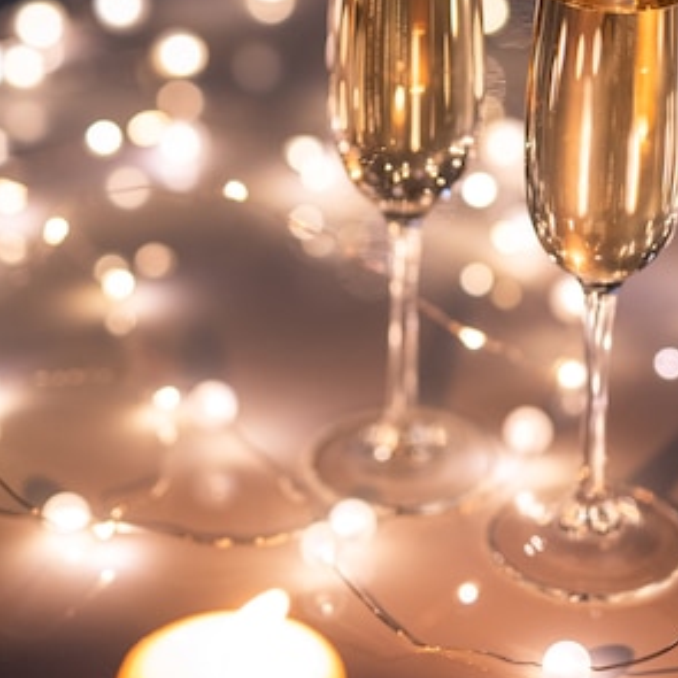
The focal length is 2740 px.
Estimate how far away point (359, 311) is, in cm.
101.0
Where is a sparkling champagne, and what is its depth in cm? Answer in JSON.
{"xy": [610, 118], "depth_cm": 81.5}
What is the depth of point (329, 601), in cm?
83.4
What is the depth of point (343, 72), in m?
0.885
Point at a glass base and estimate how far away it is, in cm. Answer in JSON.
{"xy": [594, 545], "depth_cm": 87.0}
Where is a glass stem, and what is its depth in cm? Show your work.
Location: (596, 391)
Edge pixels: (591, 504), (601, 286)
Size in pixels = √((601 − 591)² + (504 − 286)²) = 218 px
Actual size ≈ 6.9 cm
Depth = focal length × actual size ÷ size in pixels = 2740 × 6.9 ÷ 218 = 86.7 cm
